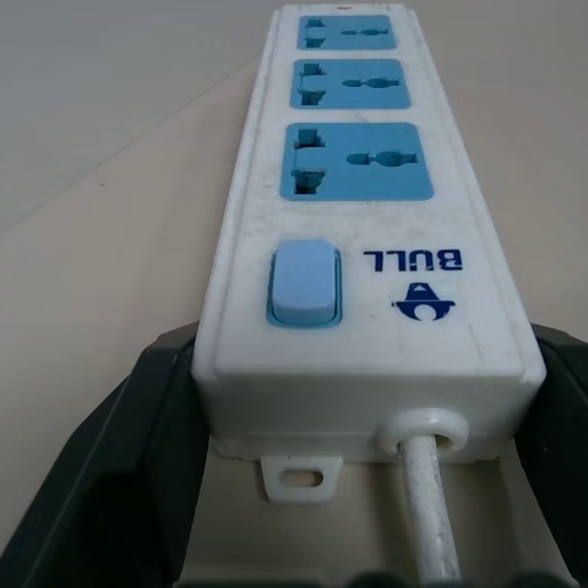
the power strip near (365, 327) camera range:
77 millimeters.
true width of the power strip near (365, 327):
57 millimeters.
